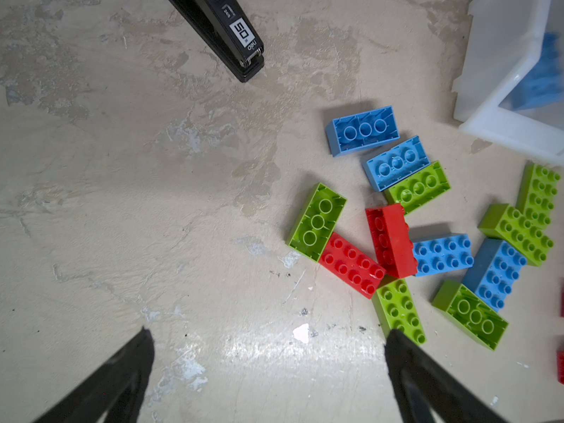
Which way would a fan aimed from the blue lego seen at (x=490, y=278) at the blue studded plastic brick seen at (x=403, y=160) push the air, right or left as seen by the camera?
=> left
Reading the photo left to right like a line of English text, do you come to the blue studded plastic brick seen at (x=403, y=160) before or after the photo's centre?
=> after
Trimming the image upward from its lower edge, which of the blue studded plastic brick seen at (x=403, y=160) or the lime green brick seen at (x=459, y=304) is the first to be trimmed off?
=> the lime green brick
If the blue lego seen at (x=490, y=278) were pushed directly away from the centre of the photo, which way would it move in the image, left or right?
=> right
